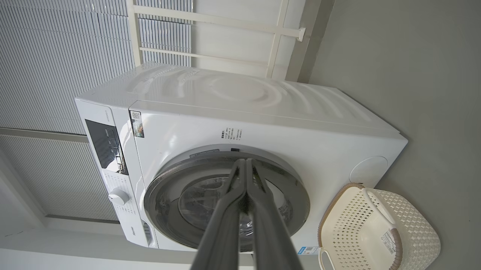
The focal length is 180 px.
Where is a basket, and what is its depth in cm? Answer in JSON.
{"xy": [360, 232], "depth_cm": 61.8}
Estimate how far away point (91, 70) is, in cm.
135.5
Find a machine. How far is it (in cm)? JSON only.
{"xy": [263, 123], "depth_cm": 43.0}
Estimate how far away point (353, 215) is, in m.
0.597
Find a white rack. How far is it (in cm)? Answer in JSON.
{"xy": [225, 22], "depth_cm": 110.7}
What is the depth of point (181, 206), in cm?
58.4
